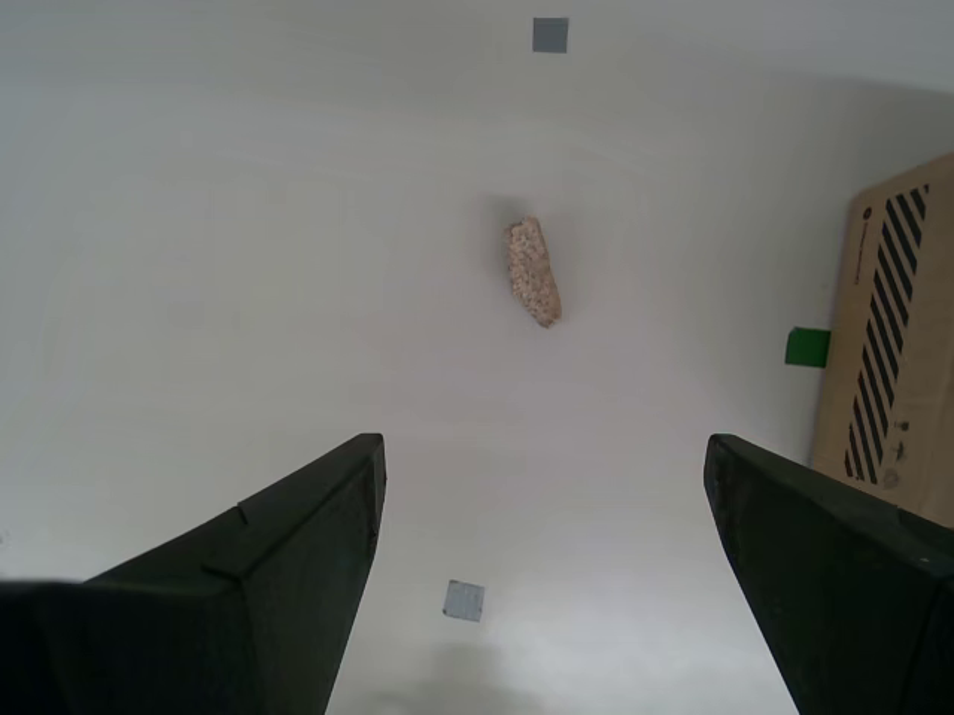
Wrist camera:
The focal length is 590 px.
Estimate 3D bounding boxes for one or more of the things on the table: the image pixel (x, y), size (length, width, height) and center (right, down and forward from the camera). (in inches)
brown speckled bar: [534, 285], [2.6, 1.0, 1.3], [1.3, -2.0, 14.3] in

